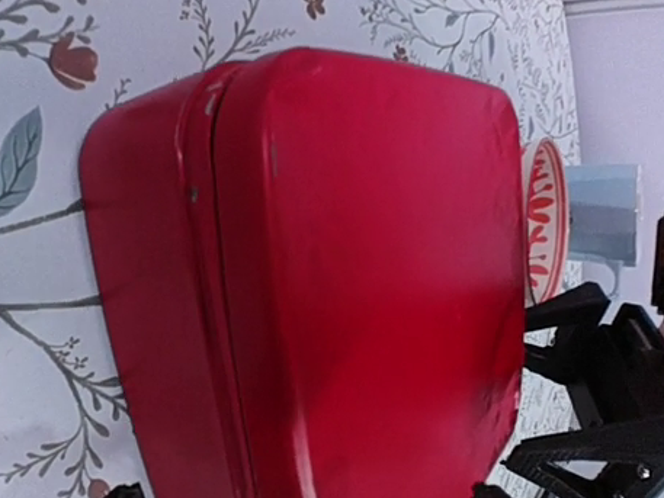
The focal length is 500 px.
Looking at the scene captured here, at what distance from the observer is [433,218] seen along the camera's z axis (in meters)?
0.146

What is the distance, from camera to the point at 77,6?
0.395 feet

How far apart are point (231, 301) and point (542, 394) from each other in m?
0.568

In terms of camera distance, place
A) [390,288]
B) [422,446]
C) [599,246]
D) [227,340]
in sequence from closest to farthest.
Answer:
[227,340]
[390,288]
[422,446]
[599,246]

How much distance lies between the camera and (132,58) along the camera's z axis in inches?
5.39

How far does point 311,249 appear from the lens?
10.0cm

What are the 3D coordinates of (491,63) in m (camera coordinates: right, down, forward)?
(0.131, -0.151, 0.371)

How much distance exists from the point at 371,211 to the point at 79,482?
11.8 cm

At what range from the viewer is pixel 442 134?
15.0 cm

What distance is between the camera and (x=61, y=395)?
0.123 m

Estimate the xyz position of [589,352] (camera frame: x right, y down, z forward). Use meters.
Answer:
(0.155, 0.061, 0.267)

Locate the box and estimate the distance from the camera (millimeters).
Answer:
(324, 299), 104 millimeters

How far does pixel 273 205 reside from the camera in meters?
0.092

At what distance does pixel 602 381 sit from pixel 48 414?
0.272 meters

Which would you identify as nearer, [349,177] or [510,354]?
[349,177]

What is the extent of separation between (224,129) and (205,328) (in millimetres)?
42

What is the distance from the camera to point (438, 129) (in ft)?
0.486

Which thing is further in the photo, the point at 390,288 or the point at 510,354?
the point at 510,354
